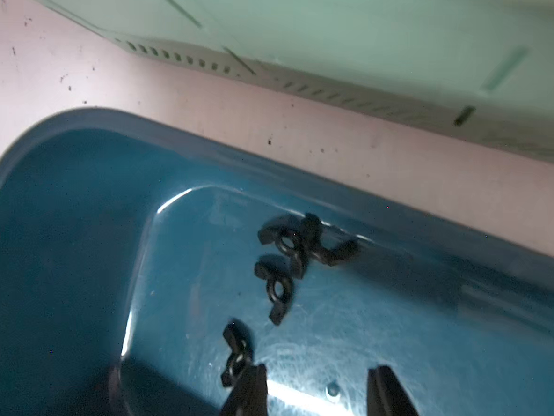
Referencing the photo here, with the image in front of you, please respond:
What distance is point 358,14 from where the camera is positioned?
6.0 cm

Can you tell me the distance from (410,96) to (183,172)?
110 mm

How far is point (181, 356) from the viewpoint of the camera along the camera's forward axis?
0.168m

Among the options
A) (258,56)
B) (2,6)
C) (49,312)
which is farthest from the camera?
(2,6)

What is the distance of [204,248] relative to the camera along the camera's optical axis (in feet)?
0.526

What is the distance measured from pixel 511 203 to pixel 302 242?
86mm

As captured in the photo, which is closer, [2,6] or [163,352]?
[163,352]

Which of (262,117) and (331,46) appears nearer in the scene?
(331,46)

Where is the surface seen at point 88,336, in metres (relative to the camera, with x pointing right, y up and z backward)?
(-0.087, -0.056, -0.164)

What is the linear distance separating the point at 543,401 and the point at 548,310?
33 mm

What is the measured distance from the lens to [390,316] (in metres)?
0.128

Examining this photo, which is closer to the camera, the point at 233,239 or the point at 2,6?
the point at 233,239

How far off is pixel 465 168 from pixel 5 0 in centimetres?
26.8

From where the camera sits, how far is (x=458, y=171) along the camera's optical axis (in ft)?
0.385

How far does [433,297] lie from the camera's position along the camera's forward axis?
0.121 metres

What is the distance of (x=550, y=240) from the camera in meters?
0.106

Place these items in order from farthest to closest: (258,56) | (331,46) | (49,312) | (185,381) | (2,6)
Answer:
1. (2,6)
2. (185,381)
3. (49,312)
4. (258,56)
5. (331,46)

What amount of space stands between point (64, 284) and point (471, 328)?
16.9 centimetres

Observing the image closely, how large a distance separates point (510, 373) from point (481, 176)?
0.073m

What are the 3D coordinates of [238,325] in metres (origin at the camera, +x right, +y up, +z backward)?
(-0.017, -0.052, -0.155)

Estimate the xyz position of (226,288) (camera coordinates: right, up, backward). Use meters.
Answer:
(-0.023, -0.036, -0.157)

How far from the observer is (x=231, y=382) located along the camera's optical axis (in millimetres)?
153

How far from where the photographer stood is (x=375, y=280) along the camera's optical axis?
0.130 metres
